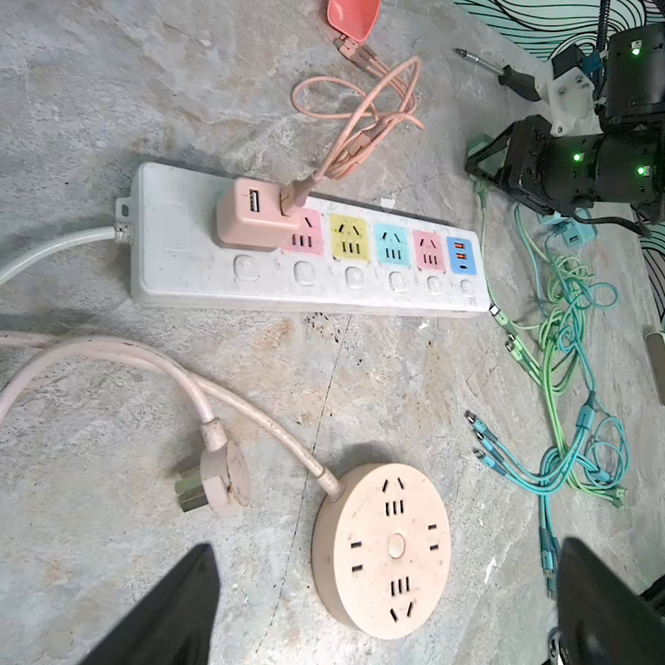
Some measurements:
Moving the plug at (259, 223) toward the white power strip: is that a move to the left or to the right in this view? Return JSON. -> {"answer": "right"}
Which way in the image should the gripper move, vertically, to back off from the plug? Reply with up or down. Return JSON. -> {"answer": "down"}
